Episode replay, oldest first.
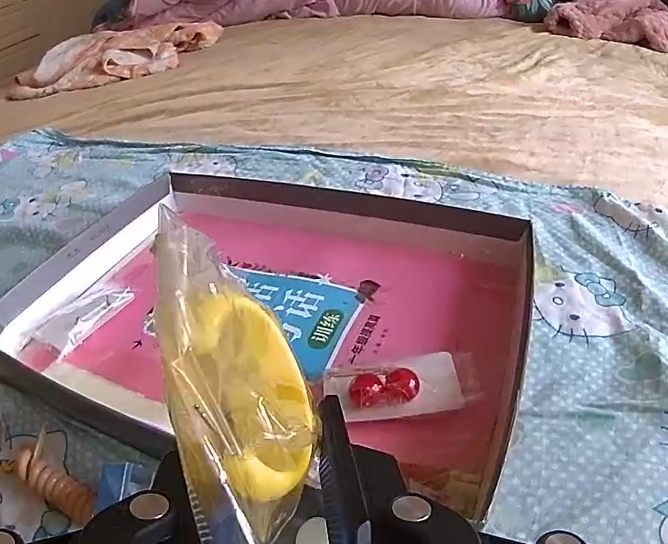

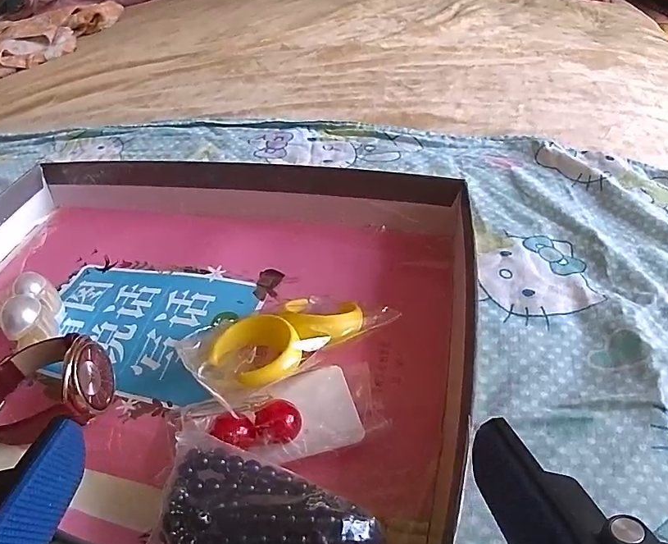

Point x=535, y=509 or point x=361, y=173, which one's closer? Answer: Point x=535, y=509.
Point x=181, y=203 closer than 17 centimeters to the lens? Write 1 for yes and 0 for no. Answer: 0
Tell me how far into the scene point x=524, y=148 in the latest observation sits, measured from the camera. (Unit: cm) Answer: 37.7 centimeters.
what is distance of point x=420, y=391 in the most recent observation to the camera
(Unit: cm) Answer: 20.6 centimeters.
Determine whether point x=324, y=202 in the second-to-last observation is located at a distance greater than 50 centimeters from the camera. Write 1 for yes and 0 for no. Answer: 0
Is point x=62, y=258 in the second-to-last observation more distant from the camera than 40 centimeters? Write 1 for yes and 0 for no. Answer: 0
